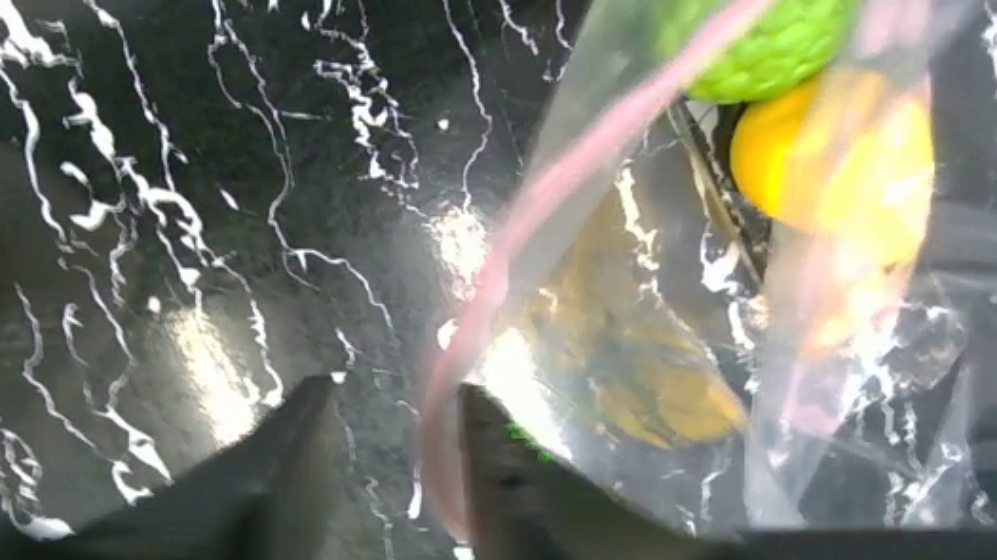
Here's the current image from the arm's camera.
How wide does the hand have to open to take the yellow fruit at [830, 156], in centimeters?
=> 7.7
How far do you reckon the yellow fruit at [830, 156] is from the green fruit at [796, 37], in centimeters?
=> 5.5
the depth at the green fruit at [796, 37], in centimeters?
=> 26.4
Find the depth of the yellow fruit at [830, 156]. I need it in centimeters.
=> 29.3
